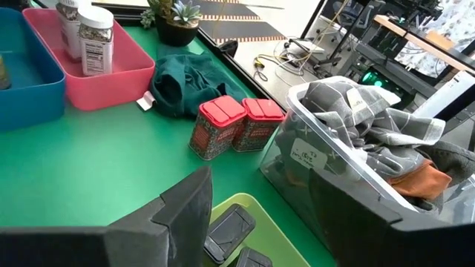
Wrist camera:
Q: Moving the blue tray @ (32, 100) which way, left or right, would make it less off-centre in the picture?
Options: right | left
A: right
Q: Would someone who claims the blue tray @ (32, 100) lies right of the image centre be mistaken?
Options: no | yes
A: yes
